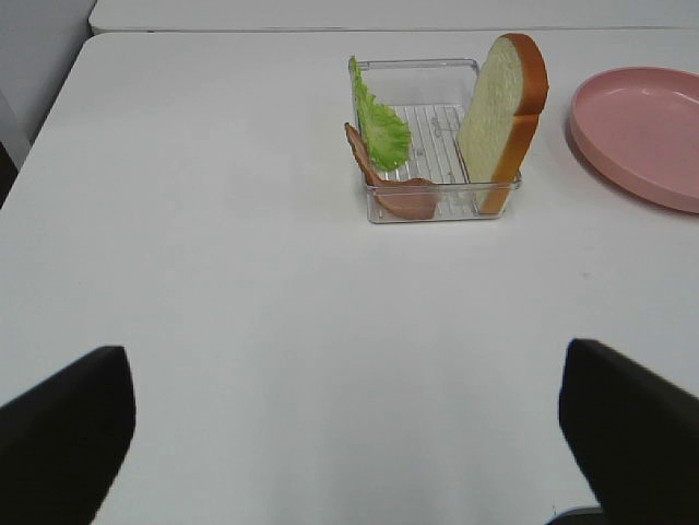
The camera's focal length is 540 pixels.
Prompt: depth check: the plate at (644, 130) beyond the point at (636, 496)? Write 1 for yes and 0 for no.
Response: 1

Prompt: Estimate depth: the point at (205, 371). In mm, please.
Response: 387 mm

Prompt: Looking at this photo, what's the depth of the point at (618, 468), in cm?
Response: 10 cm

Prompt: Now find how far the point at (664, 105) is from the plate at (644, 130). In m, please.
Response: 0.06 m

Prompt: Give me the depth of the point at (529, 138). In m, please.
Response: 0.43 m

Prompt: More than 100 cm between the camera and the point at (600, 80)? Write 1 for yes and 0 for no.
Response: 0

